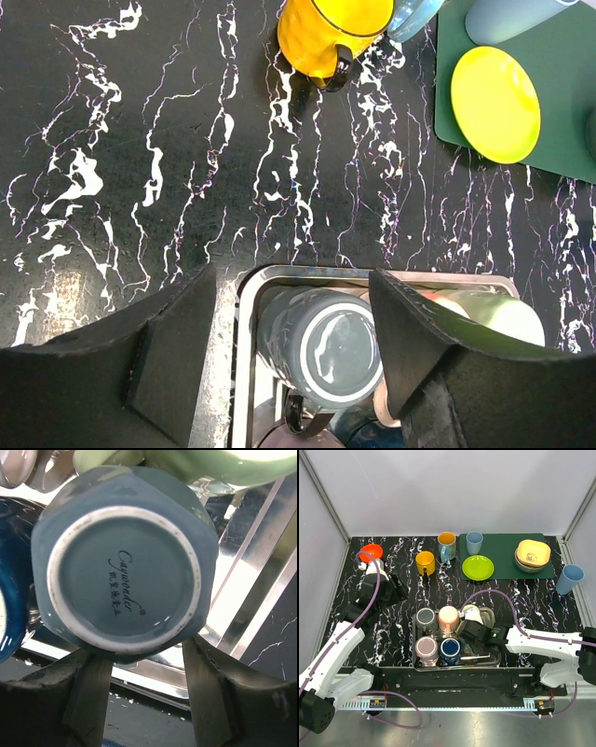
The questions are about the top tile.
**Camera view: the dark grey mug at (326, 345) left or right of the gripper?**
right

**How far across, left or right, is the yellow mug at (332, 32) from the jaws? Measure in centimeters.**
2.8 cm to the right

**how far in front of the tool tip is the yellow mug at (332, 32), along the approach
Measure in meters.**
0.237 m

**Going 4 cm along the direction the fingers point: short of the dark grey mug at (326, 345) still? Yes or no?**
no

